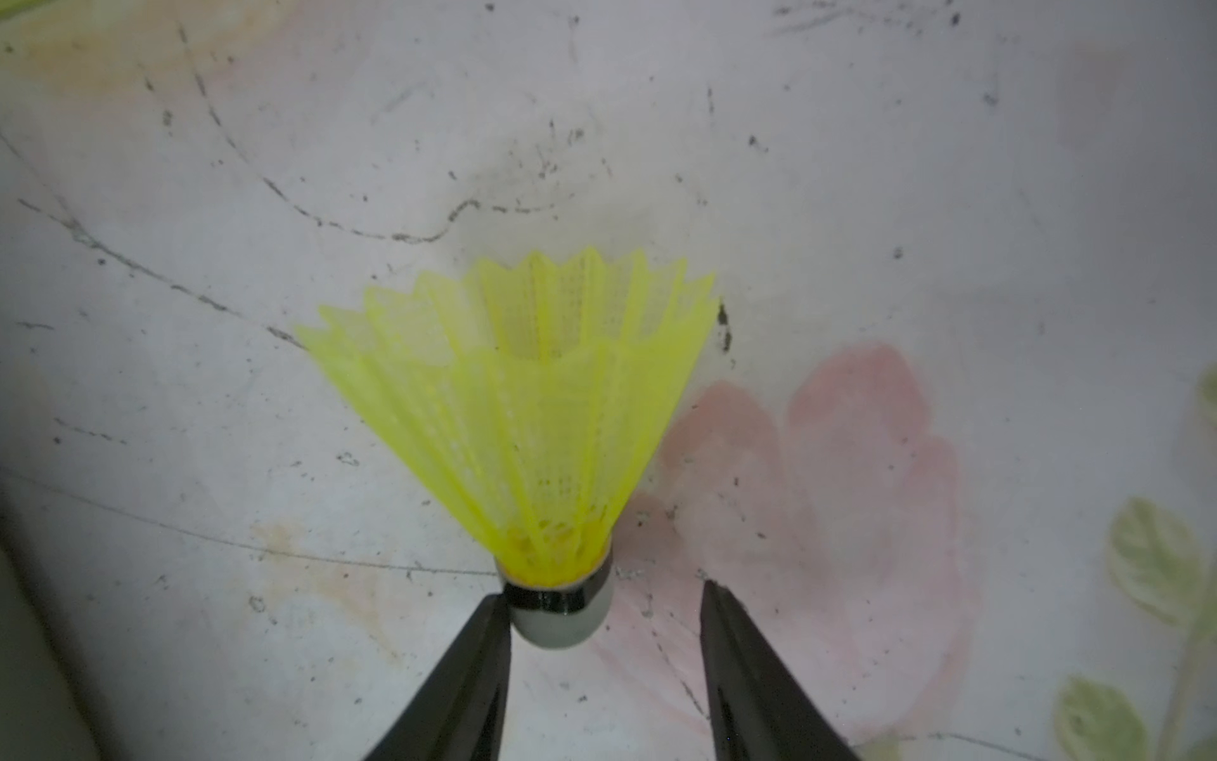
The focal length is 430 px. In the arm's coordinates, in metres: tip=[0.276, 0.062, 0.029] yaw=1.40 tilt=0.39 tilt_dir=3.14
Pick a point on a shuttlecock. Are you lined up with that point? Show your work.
Shuttlecock: pixel (598, 328)
Spot straight below the gripper: (605, 615)
Error right in the picture ≈ -0.003 m
Error up in the picture ≈ 0.059 m
Picture right, in the arm's axes = (cos(yaw), sin(yaw)) = (cos(1.40), sin(1.40)) = (0.170, 0.985)
Picture up, in the arm's axes = (-sin(yaw), cos(yaw)) = (-0.985, 0.170)
Move = error right × picture right + error up × picture up = -0.003 × (0.170, 0.985) + 0.059 × (-0.985, 0.170) = (-0.059, 0.007) m
Target = tip + move = (0.276, 0.062) + (-0.059, 0.007) = (0.217, 0.069) m
Distance to move = √((-0.059)² + 0.007²) = 0.059 m
Lined up (within 0.02 m)? 0.059 ≥ 0.02, so no
